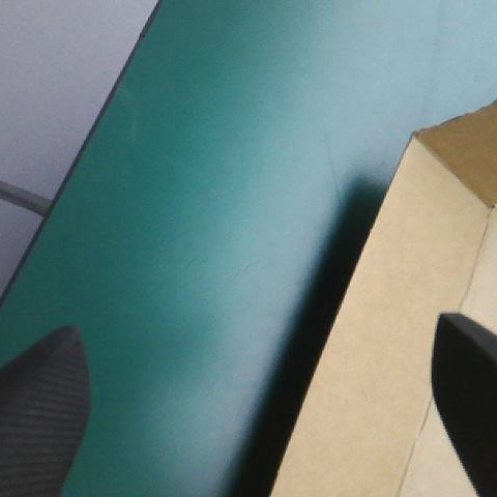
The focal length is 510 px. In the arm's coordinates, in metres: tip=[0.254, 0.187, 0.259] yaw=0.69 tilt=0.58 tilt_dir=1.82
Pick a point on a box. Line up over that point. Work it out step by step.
Box: at (487, 199)
Where the gripper would land: (170, 325)
Gap right in the image ≈ 0.230 m
Gap up in the image ≈ 0.082 m
Image right, in the arm's axes = (cos(yaw), sin(yaw)) = (cos(0.69), sin(0.69)) = (0.771, 0.637)
Image up, in the arm's axes = (-sin(yaw), cos(yaw)) = (-0.637, 0.771)
Move = gap right × image right + gap up × image up = 0.230 × (0.771, 0.637) + 0.082 × (-0.637, 0.771) = (0.125, 0.210) m
Goal = tip + move = (0.254, 0.187) + (0.125, 0.210) = (0.379, 0.397) m
Distance to move = √(0.125² + 0.210²) = 0.244 m
Already lined up (within 0.02 m)? 0.244 ≥ 0.02, so no
